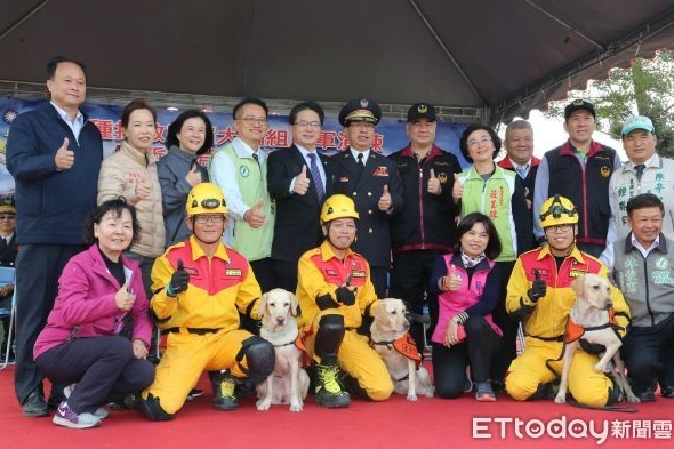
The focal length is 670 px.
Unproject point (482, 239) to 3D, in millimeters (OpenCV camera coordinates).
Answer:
(1097, 112, 5034)

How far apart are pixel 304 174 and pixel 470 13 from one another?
11.4 feet

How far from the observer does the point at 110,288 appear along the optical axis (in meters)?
4.05

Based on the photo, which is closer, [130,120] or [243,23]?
[130,120]

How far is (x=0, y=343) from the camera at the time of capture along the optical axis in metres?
6.73

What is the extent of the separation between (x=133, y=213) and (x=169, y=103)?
4.38 meters

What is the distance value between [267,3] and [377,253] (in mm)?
3666

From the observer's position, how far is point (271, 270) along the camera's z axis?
5.40 meters

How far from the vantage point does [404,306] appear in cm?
484

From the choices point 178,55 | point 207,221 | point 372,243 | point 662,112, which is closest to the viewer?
point 207,221

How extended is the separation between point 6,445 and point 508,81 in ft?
21.8

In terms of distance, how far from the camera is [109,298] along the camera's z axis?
3830 mm

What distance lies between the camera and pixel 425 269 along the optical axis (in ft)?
18.3

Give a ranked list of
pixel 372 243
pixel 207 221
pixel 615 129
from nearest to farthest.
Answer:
pixel 207 221 → pixel 372 243 → pixel 615 129

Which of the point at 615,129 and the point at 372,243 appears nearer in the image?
the point at 372,243

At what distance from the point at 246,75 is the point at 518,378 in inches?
205

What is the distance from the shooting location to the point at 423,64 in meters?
8.34

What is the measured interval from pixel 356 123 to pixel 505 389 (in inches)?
94.7

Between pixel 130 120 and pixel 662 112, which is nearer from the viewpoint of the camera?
pixel 130 120

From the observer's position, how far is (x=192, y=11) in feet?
24.5

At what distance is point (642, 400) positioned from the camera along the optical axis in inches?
187

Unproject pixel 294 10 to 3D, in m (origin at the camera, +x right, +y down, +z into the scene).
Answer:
(-0.49, -2.44, 7.64)

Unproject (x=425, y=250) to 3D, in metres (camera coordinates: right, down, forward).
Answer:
(0.74, 0.22, 5.55)
